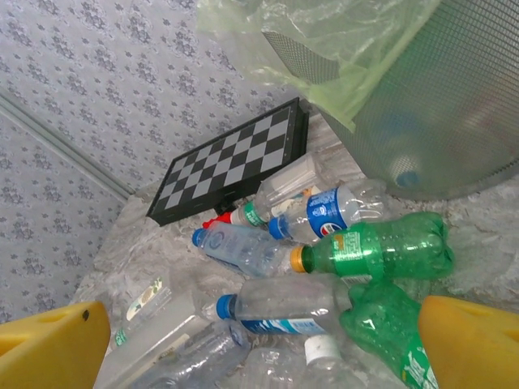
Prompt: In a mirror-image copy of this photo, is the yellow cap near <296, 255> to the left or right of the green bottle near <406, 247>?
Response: right

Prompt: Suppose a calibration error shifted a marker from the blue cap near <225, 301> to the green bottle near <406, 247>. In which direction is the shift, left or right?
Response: right

